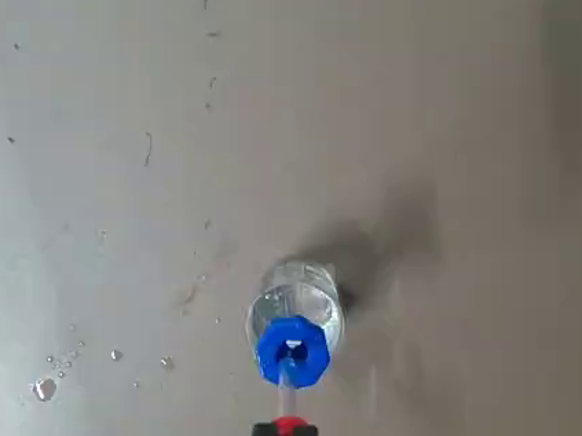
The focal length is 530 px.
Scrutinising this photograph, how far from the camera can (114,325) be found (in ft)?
1.18

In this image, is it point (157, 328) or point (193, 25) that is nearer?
point (193, 25)

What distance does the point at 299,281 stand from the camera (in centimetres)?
30.5

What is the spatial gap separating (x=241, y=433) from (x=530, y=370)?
0.687 ft

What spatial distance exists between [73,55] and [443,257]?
265 millimetres

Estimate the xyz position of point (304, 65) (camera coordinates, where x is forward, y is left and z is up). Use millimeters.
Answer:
(337, -9, 93)

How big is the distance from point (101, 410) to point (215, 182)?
179mm

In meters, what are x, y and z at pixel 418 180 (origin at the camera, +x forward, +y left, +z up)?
(0.345, -0.083, 0.024)

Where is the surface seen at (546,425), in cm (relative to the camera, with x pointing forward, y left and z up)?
(36.5, -18.6, -15.1)

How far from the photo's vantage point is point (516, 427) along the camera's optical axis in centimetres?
36.5

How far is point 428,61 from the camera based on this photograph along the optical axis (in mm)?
336

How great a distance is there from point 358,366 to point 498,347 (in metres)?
0.10

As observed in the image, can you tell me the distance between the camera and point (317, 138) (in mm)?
342

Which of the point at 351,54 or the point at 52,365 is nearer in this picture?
the point at 351,54

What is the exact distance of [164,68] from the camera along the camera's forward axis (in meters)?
0.34

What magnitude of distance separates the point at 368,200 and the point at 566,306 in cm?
15.7

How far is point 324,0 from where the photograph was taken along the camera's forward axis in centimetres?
33.3

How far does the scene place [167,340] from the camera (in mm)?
359

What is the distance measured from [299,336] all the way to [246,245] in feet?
0.37

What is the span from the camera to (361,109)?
34.0 cm

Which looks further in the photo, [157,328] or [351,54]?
[157,328]
